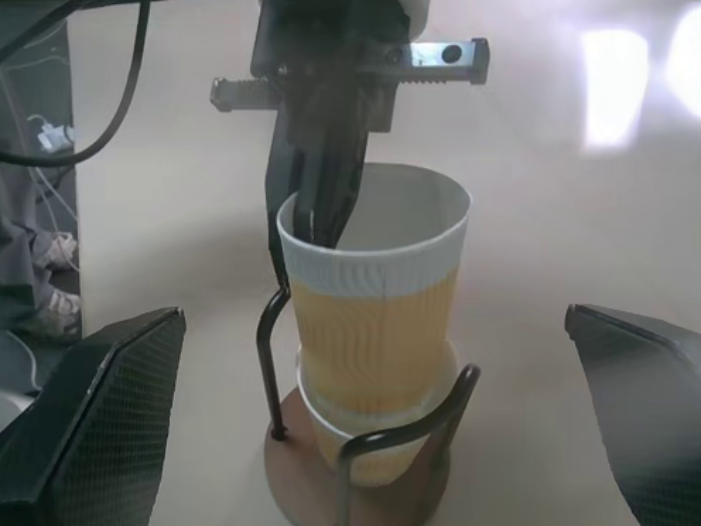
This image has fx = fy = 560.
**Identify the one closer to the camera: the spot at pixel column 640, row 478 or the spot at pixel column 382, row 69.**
That would be the spot at pixel column 640, row 478.

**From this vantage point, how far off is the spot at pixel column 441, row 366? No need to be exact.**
Roughly 242 millimeters from the viewpoint.

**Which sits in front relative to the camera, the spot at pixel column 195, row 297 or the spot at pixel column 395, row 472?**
The spot at pixel column 395, row 472 is the nearer one.

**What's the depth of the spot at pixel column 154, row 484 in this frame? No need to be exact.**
81 millimeters from the camera.

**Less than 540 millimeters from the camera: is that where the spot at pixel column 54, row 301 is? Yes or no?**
no

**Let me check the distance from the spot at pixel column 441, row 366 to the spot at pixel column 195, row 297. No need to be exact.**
They're about 205 millimeters apart.

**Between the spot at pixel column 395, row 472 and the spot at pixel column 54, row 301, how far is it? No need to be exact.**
~1034 millimeters

